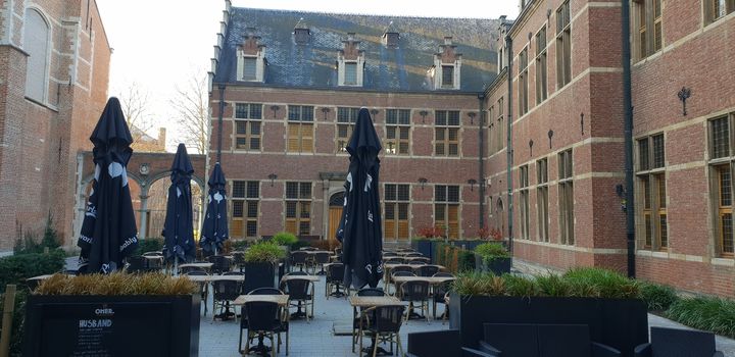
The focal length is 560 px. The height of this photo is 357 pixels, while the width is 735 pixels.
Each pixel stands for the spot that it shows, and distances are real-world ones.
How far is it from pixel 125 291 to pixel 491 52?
25166 mm

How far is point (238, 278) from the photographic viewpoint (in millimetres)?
9461

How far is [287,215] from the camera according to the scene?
81.1 ft

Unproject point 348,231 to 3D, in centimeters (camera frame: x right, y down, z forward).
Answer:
(-28, 78, 835)

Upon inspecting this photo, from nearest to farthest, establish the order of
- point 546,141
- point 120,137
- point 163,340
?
point 163,340 < point 120,137 < point 546,141

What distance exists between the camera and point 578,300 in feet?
19.6

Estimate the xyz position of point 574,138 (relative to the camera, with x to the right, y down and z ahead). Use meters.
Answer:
(4.91, -0.96, 13.33)

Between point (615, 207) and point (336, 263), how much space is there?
6.18 meters

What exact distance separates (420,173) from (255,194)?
289 inches

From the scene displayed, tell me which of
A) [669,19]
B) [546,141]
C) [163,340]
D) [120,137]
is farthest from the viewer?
[546,141]

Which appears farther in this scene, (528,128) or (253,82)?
(253,82)

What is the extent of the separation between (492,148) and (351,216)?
654 inches

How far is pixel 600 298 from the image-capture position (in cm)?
601

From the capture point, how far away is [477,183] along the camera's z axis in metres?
25.3

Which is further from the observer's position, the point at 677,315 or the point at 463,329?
the point at 677,315

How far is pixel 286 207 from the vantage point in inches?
971

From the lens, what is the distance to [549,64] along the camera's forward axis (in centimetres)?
1527

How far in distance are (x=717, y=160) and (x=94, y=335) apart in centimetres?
935

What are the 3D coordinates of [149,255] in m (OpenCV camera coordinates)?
(-5.67, 2.00, 14.59)

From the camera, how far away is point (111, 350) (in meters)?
4.89

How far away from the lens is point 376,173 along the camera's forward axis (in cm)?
862

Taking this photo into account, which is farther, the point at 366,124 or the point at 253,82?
the point at 253,82

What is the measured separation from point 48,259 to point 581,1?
12.7 meters
